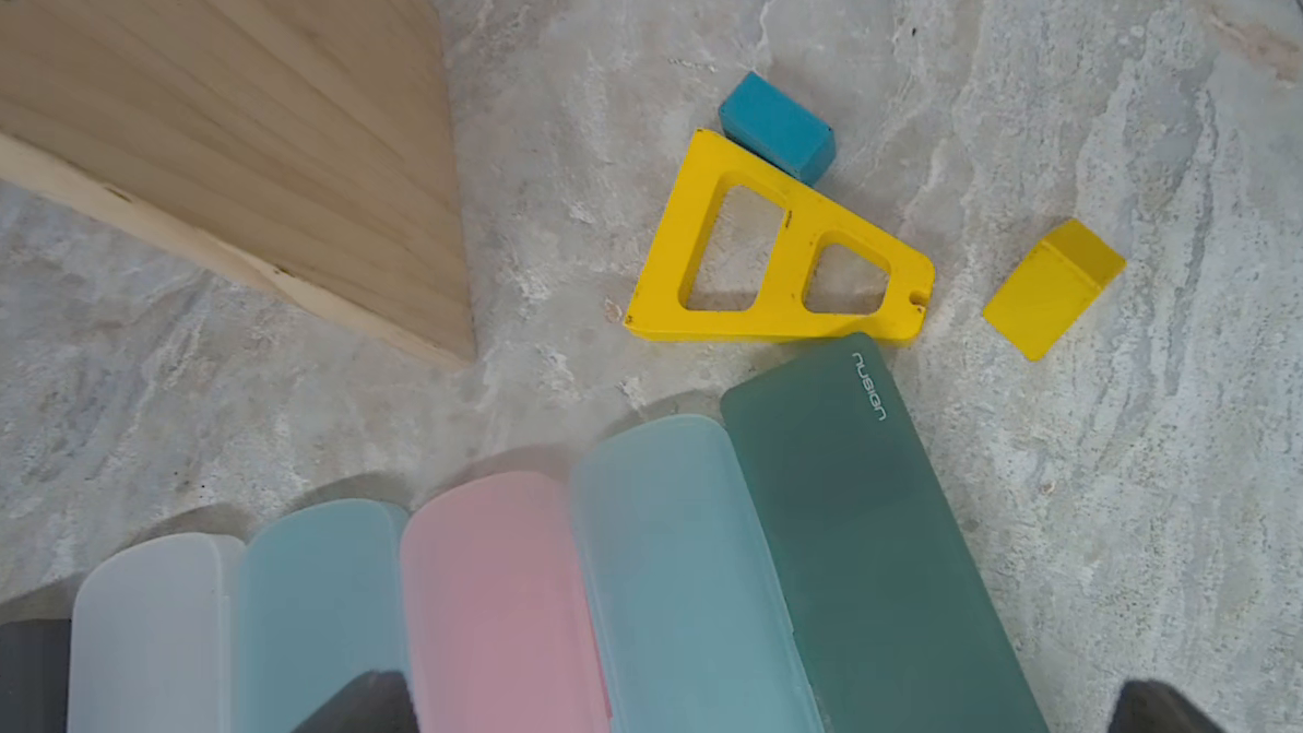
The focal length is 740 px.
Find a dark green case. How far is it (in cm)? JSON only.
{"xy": [885, 618], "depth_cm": 27.5}
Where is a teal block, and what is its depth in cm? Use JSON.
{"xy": [776, 123], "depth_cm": 33.4}
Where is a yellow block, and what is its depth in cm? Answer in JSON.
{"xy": [1054, 285], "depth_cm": 30.0}
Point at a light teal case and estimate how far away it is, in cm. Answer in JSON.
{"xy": [705, 618], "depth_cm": 28.8}
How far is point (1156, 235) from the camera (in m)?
0.319
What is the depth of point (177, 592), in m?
0.328
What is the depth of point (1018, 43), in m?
0.356
